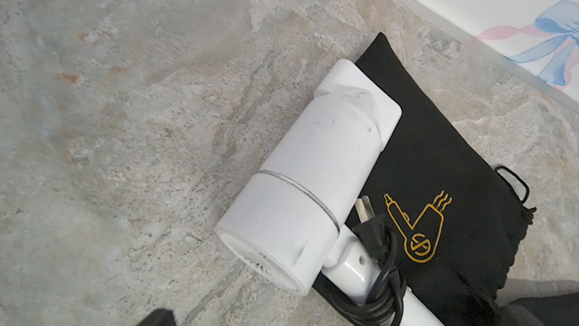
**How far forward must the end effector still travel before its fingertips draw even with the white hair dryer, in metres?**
approx. 0.079 meters

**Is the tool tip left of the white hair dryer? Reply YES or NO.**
NO

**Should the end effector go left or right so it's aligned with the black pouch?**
right

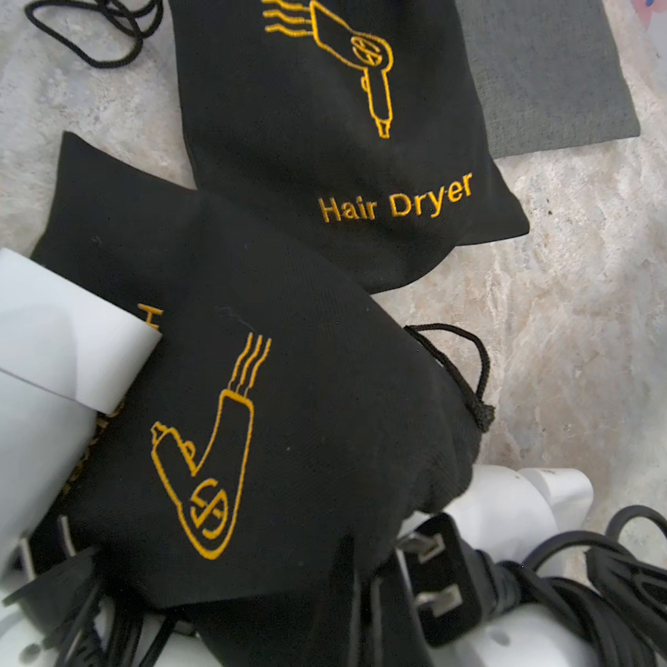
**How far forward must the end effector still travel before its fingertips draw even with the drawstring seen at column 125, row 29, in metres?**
approx. 0.205 meters

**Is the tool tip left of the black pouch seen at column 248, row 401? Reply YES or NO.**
NO

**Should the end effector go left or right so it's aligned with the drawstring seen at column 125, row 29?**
left

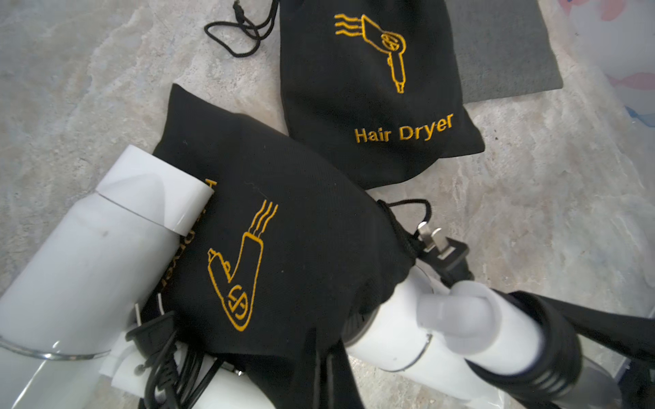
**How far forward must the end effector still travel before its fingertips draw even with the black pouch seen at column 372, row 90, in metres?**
approx. 0.144 meters

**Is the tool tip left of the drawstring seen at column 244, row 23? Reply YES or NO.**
NO

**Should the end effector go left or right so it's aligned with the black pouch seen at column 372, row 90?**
right

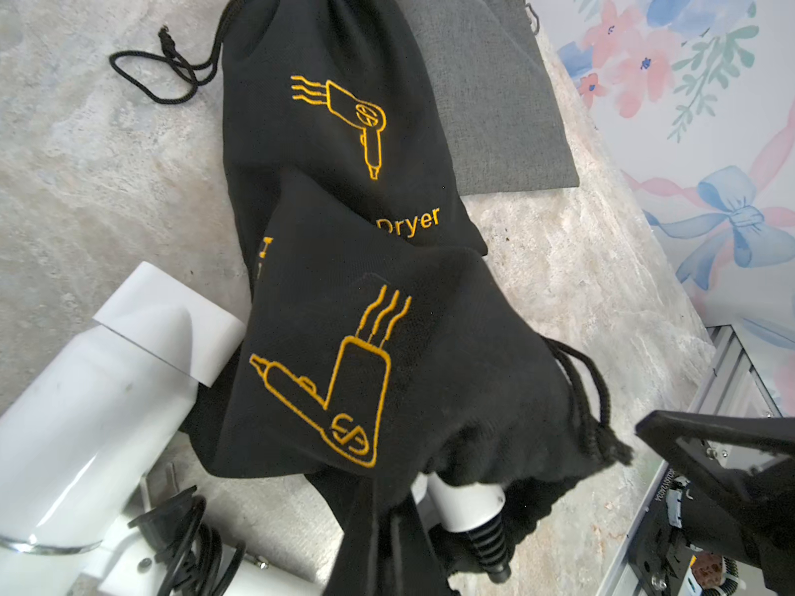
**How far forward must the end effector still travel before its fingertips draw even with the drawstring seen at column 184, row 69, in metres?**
approx. 0.241 meters

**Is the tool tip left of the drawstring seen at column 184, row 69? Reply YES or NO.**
NO

